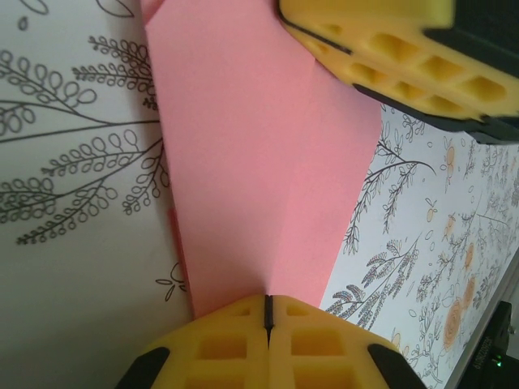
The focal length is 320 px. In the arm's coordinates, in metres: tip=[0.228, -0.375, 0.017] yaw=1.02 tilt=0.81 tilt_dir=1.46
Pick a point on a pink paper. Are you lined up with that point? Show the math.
Pink paper: pixel (243, 162)
Where the gripper would land, going straight down: (259, 306)
Error right in the picture ~ -0.008 m
Error up in the picture ~ 0.044 m
Picture right, in the arm's axes = (cos(yaw), sin(yaw)) = (cos(1.02), sin(1.02)) = (0.523, 0.852)
Picture up, in the arm's axes = (-sin(yaw), cos(yaw)) = (-0.852, 0.523)
Move = error right * picture right + error up * picture up = -0.008 * (0.523, 0.852) + 0.044 * (-0.852, 0.523) = (-0.042, 0.016) m
New position = tip + move = (0.228, -0.375) + (-0.042, 0.016) = (0.186, -0.359) m
Distance to move = sqrt((-0.042)**2 + 0.016**2) = 0.045 m
Lined up (within 0.02 m)? 0.045 >= 0.02, so no
